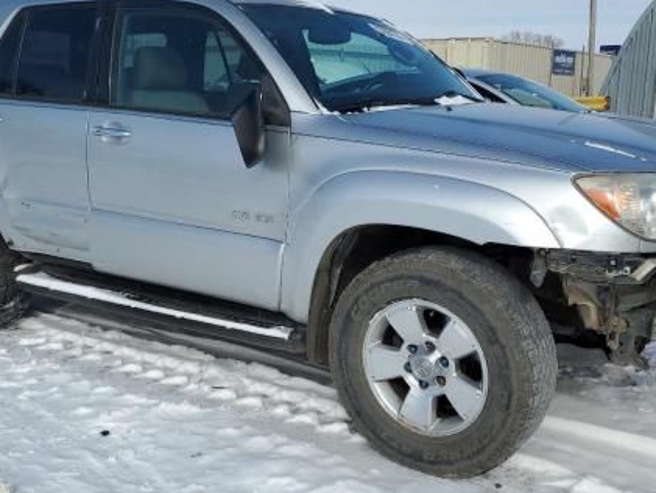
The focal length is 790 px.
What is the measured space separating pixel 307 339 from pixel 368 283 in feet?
1.39

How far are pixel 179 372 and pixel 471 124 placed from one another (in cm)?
196

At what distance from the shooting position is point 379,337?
3.14m

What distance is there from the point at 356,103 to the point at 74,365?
6.73 ft

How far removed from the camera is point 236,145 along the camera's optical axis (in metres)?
3.35

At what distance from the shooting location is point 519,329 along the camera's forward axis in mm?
2806

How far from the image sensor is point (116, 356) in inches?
168

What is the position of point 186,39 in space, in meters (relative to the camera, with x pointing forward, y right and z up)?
(3.66, -0.66, 0.96)

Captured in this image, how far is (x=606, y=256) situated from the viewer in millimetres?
2695

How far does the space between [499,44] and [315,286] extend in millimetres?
36043

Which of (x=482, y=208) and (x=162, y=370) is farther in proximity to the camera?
(x=162, y=370)

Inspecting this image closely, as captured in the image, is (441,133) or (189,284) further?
(189,284)

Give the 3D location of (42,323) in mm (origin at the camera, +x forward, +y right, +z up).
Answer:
(4863, -1755, -474)

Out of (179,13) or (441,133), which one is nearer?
(441,133)

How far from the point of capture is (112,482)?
2948 millimetres

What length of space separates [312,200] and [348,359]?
657 millimetres

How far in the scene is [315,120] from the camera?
10.5 feet

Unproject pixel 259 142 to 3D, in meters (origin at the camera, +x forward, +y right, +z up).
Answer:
(3.22, -0.28, 0.42)

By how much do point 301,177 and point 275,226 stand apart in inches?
9.8

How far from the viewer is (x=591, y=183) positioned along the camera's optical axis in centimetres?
269

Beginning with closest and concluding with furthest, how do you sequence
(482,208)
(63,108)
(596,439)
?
(482,208) → (596,439) → (63,108)

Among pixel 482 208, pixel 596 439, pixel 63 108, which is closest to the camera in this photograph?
pixel 482 208

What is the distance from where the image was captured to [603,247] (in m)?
2.67
